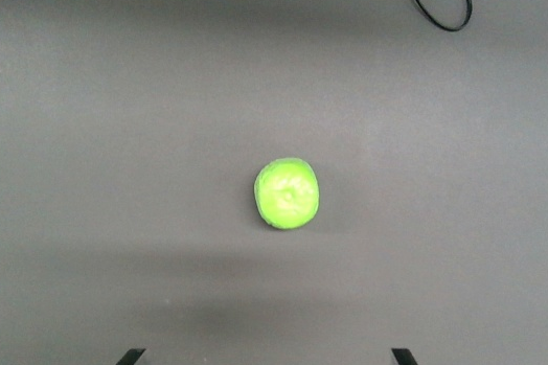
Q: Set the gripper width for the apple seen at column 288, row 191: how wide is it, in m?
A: Just about 0.063 meters.
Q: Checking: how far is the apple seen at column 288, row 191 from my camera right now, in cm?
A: 38.6 centimeters or so.
